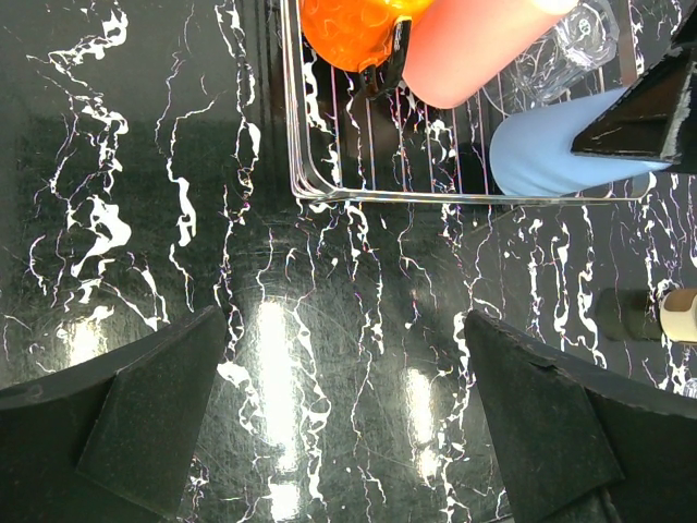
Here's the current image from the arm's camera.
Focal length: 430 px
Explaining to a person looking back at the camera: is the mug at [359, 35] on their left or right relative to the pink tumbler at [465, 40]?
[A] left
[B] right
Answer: B
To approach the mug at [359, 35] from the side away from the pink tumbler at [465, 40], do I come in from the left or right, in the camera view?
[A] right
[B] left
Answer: B
